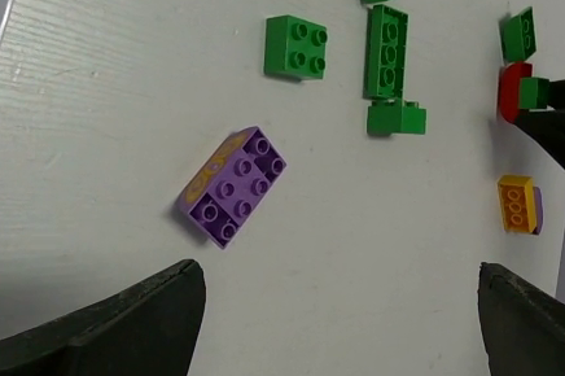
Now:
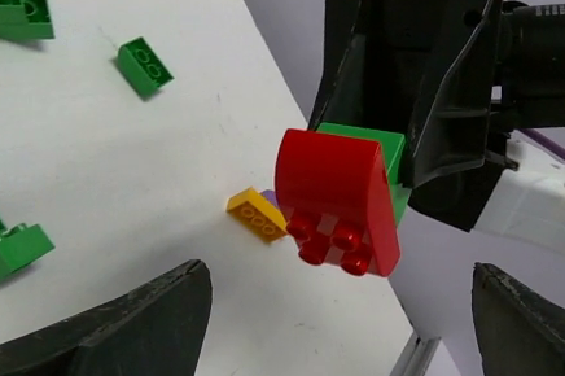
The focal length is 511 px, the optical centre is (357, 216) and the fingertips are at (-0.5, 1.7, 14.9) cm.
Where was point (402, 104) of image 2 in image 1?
out of view
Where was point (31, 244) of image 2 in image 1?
[416, 121]
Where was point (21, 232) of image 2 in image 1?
[413, 108]
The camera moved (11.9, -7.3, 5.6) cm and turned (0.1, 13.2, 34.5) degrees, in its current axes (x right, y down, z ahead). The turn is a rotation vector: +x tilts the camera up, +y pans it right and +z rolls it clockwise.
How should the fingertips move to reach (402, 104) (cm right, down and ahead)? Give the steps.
Match in image 1: out of view, so can't triangulate
Depth ≈ 24.4 cm
Right of the camera = (x − centre x) × depth / focal length = (402 − 357) × 24.4 / 511 = 2.1 cm
Down from the camera = (y − centre y) × depth / focal length = (104 − 216) × 24.4 / 511 = -5.3 cm
From the fingertips = (right, down, depth) − fingertips = (2.1, -5.3, 24.4) − (-0.5, 1.7, 14.9) = (2.6, -7.0, 9.5) cm
If I closed now, would that point be between the fingertips? no
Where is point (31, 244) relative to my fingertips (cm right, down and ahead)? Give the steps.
Match in image 1: (416, 121)
Lens distortion: small
With the camera's turn undone = (416, 121) rotated by (-0.1, -13.2, -34.5) degrees = (240, 139)
Shift in x = 240 − 31 = 209 px
Pixels from centre = 240 − 357 = -117 px
Depth = (focal length × move right − pixels from centre × move ahead) / shift = (511 × 11.9 − (-117) × 5.6) / 209 = (6080.9 − (-655.2)) / 209 = 6736.1 / 209 = 32.2 cm
Right of the camera ≈ -20.8 cm
Down from the camera ≈ 1.8 cm
From the fingertips = (right, down, depth) − fingertips = (-20.8, 1.8, 32.2) − (-0.5, 1.7, 14.9) = (-20.3, 0.1, 17.3) cm
If I closed now, would that point be between the fingertips? no
